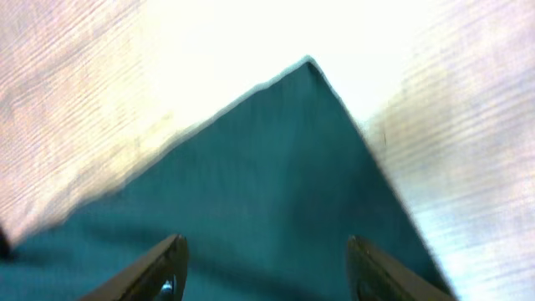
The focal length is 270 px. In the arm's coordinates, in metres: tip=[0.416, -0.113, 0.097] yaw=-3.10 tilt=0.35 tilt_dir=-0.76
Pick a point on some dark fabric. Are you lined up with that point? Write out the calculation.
Dark fabric: at (268, 187)
Where the gripper would land: (301, 174)
Error right in the image: about -0.025 m
Error up in the image: about -0.013 m
Image right, in the arm's axes = (cos(yaw), sin(yaw)) = (cos(-3.10), sin(-3.10)) = (-0.999, -0.042)
Image up, in the arm's axes = (-sin(yaw), cos(yaw)) = (0.042, -0.999)
Move = error right * image right + error up * image up = -0.025 * (-0.999, -0.042) + (-0.013) * (0.042, -0.999) = (0.024, 0.014) m
Target = tip + move = (0.416, -0.113) + (0.024, 0.014) = (0.440, -0.099) m
Distance to move = sqrt(0.024^2 + 0.014^2) = 0.028 m
Lined up (within 0.02 m)? 0.028 >= 0.02, so no
